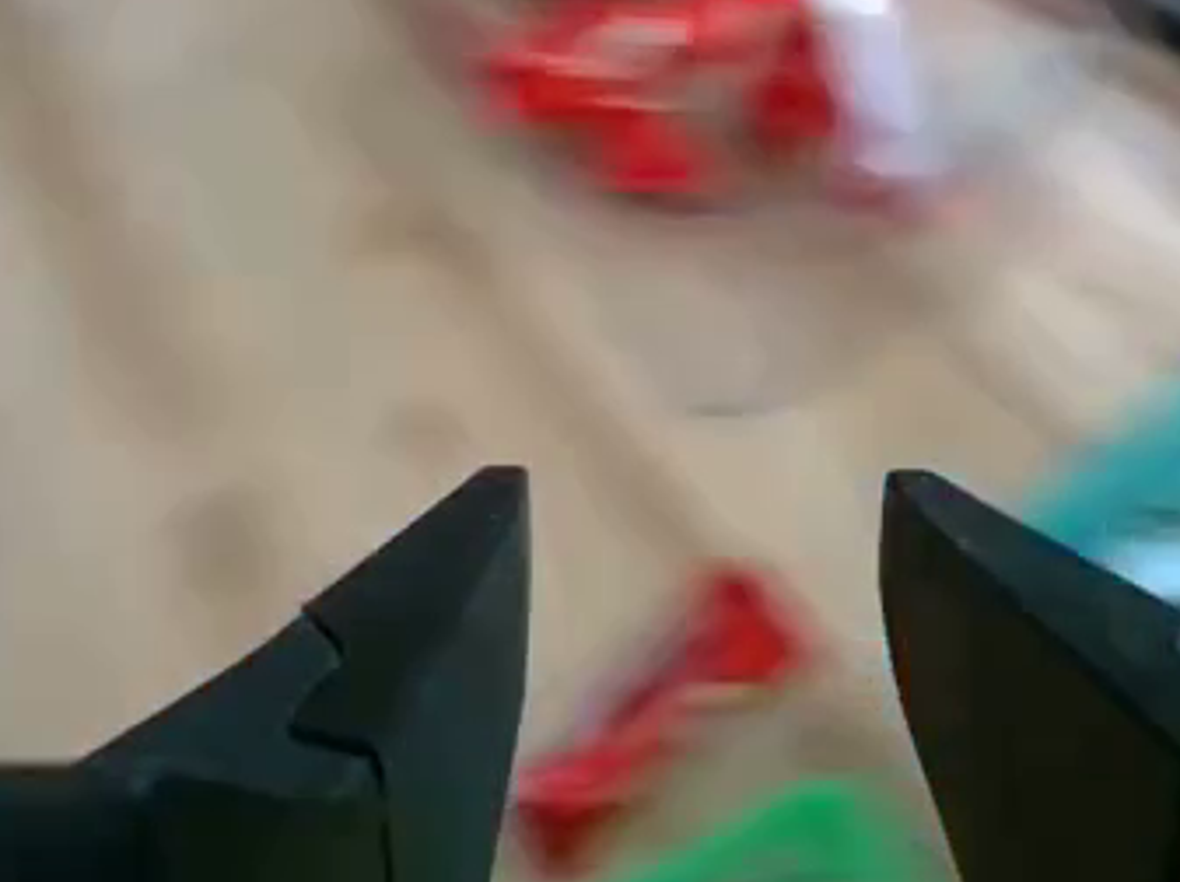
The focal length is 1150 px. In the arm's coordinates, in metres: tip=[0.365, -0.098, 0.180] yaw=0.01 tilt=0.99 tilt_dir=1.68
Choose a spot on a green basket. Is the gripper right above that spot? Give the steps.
Green basket: pixel (814, 841)
Spot straight below the gripper: (786, 843)
Offset right in the image: about 0.005 m
Offset up in the image: about 0.001 m
Image right, in the arm's axes = (cos(yaw), sin(yaw)) = (cos(0.01), sin(0.01)) = (1.000, 0.010)
Image up, in the arm's axes = (-sin(yaw), cos(yaw)) = (-0.010, 1.000)
Move = offset right * image right + offset up * image up = 0.005 * (1.000, 0.010) + 0.001 * (-0.010, 1.000) = (0.005, 0.001) m
Goal = tip + move = (0.365, -0.098) + (0.005, 0.001) = (0.370, -0.097) m
Length of the move = sqrt(0.005^2 + 0.001^2) = 0.005 m
Lined up (within 0.02 m)? 0.005 < 0.02, so yes
